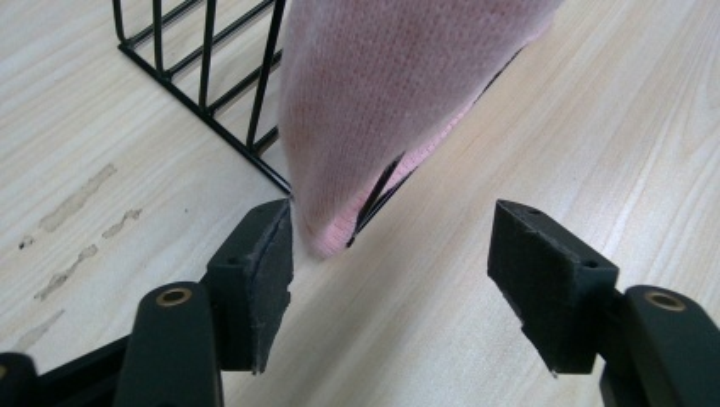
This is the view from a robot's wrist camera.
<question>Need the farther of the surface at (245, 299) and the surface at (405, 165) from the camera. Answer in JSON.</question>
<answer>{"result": "surface at (405, 165)"}</answer>
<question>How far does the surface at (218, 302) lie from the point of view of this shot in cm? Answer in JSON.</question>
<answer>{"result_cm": 7.1}</answer>
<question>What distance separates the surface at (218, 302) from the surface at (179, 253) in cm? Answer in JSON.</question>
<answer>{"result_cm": 10.9}</answer>
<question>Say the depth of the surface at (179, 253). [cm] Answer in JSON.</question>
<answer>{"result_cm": 16.5}</answer>
